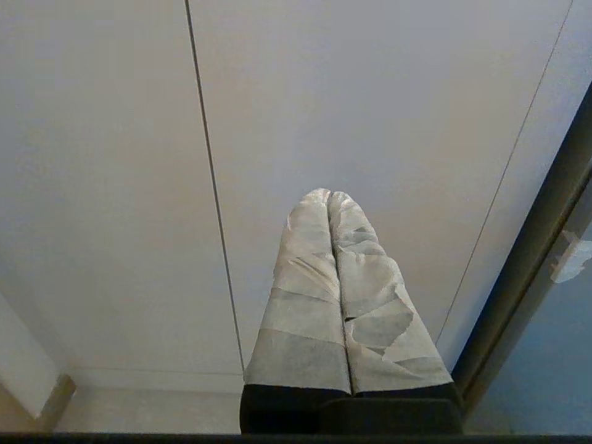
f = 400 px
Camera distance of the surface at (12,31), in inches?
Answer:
I'd say 23.8 in.
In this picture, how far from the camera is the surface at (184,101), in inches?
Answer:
The surface at (184,101) sits about 25.9 in away.
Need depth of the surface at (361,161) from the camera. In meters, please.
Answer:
Roughly 0.712 m from the viewpoint.
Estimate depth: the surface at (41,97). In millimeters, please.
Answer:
Looks like 670 mm.
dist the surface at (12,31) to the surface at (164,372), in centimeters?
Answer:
That's roughly 99.3 cm.
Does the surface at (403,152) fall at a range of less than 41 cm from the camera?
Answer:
No.
